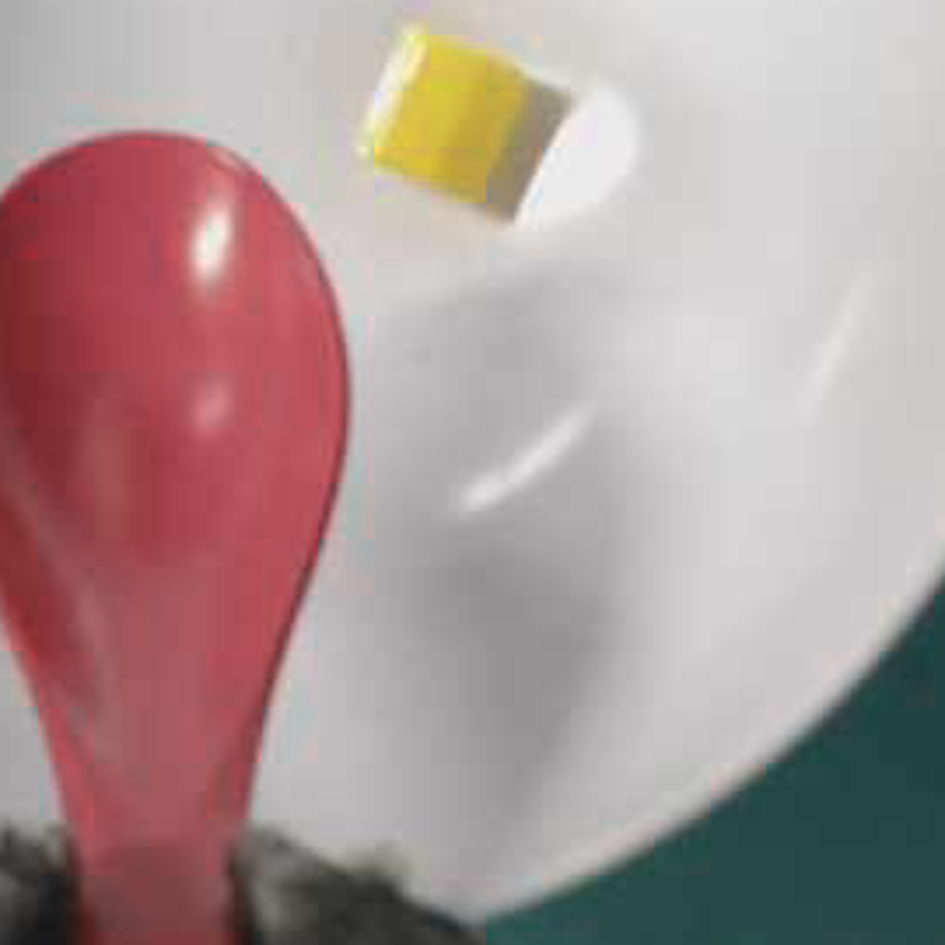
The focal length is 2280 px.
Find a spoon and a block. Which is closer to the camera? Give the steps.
Spoon: at (134, 449), depth: about 17.9 cm
Block: at (453, 117), depth: about 25.5 cm
Compare the depths: 17.9 < 25.5
Closer to the camera: spoon
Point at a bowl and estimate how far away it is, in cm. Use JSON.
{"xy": [764, 449], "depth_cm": 24.0}
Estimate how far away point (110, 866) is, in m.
0.163
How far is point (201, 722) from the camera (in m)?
0.170
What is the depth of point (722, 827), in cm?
27.1
